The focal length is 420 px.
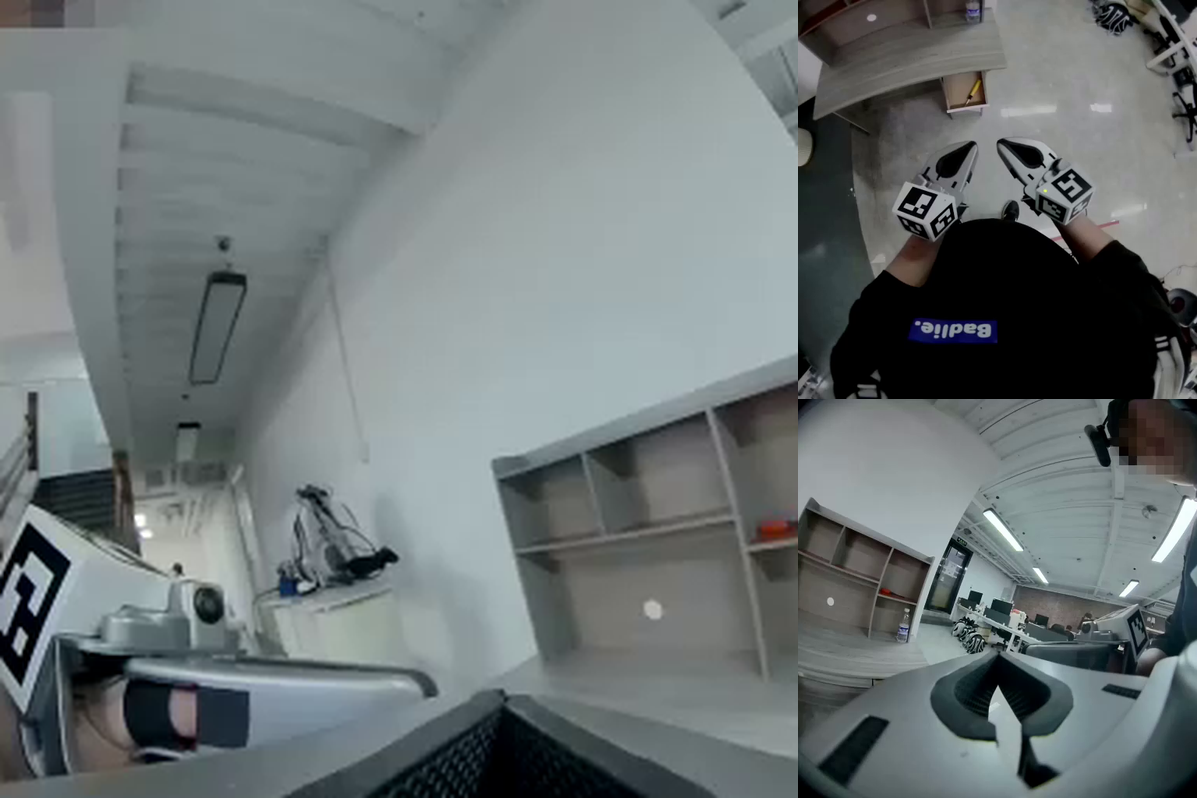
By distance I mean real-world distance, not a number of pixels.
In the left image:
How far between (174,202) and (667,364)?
7.097 ft

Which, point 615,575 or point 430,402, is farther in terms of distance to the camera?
point 430,402

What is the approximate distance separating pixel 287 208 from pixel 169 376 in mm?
1785

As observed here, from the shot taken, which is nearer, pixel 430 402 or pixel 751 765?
pixel 751 765

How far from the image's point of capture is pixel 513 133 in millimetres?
1229

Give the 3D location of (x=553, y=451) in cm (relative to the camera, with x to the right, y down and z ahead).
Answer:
(38.5, 12.9, 101.3)

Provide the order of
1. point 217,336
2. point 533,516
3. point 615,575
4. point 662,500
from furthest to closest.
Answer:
point 217,336
point 533,516
point 615,575
point 662,500

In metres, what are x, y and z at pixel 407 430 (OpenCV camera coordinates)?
(0.031, 0.121, 1.698)

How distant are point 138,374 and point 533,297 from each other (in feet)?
9.902

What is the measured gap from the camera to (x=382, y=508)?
189.4 cm

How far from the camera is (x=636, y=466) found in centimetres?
86.8

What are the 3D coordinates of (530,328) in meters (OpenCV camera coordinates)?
(0.360, -0.205, 1.158)

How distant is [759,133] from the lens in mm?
627

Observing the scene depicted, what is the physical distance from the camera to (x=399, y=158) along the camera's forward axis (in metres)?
1.799

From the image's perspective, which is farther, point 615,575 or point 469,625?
point 469,625

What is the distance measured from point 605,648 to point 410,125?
192.3 centimetres

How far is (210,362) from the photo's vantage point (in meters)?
2.654

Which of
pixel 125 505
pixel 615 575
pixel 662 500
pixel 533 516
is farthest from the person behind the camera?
pixel 125 505

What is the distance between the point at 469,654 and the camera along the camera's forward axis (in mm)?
1391

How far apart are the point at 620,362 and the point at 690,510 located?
0.385 meters

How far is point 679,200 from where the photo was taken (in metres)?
0.790

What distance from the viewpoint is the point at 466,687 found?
1.410 m

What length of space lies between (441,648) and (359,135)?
2.228 m
